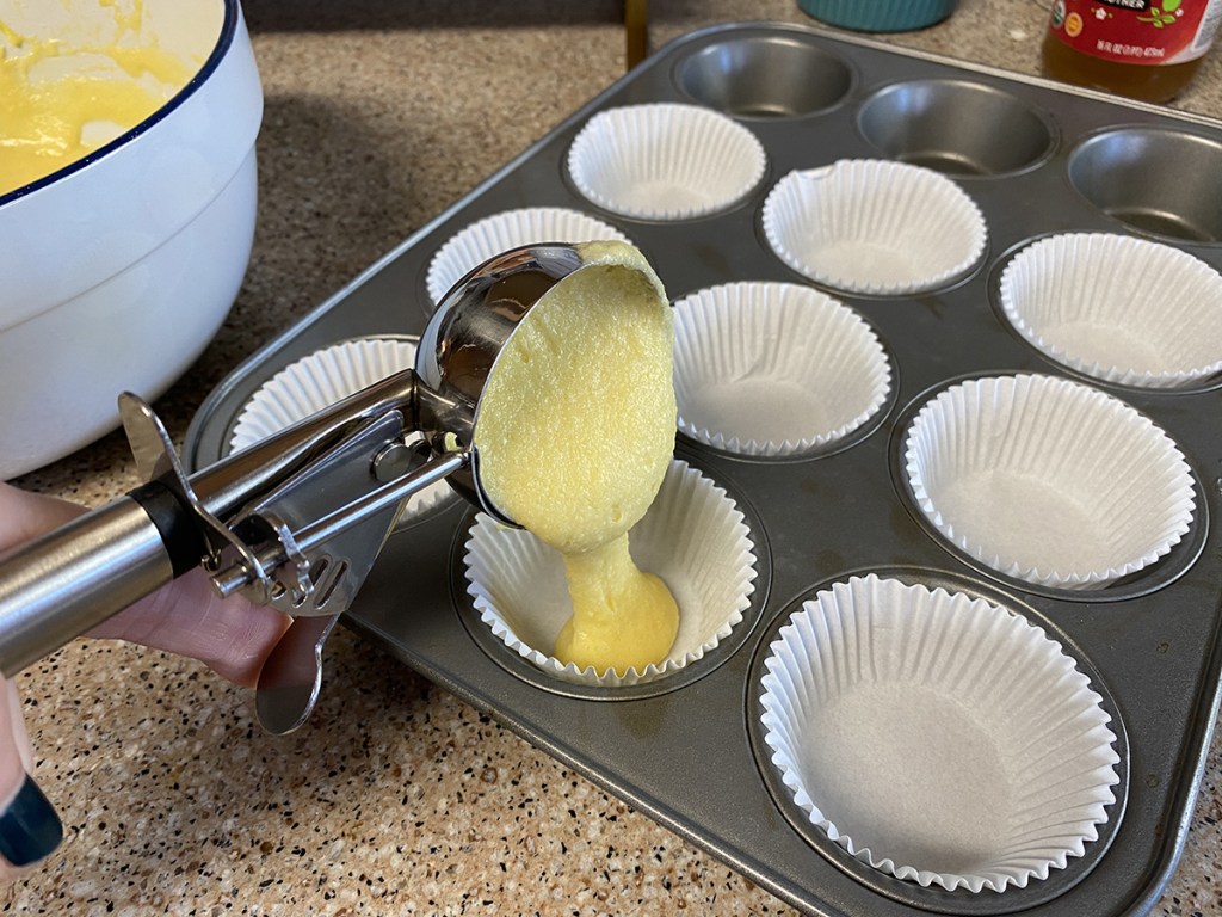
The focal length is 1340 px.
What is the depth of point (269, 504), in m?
0.189
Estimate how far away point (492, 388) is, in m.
0.210
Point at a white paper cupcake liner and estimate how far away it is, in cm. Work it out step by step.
Location: (936, 733)
Edge pixels: (772, 644), (1100, 824)
Apparent span = √((1100 − 772)² + (824 − 644)²) = 374 px
Physical span ≈ 6.8 cm
Distance = focal length × physical span / apparent span = 1340 × 6.8 / 374 = 24.4 cm
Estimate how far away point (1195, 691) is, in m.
0.231
